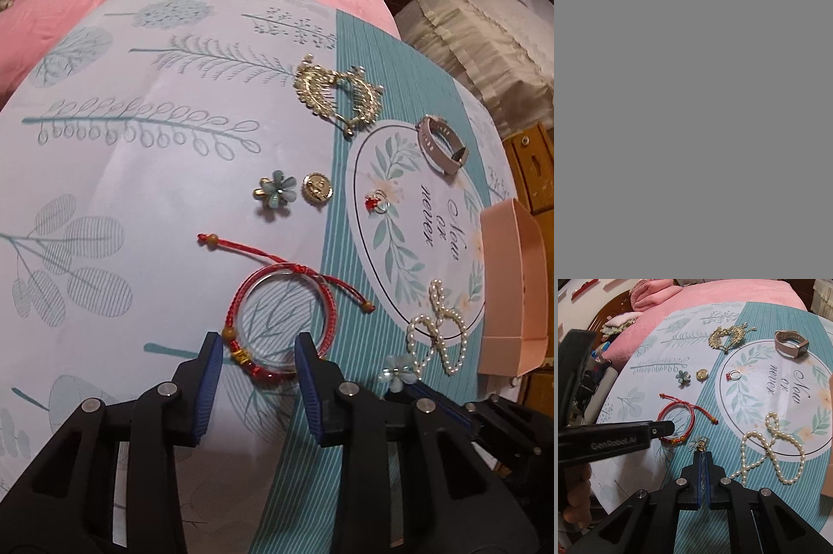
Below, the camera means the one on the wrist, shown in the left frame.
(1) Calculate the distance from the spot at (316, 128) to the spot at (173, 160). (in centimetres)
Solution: Roughly 10.2 centimetres
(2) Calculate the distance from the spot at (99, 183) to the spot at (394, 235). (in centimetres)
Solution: Roughly 19.5 centimetres
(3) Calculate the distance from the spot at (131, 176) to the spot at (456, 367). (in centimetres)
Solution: Roughly 27.9 centimetres
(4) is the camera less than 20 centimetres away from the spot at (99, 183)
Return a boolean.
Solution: True
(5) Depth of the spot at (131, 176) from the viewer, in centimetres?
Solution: Roughly 12.4 centimetres
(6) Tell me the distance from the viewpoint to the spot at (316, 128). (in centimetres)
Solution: Roughly 16.4 centimetres
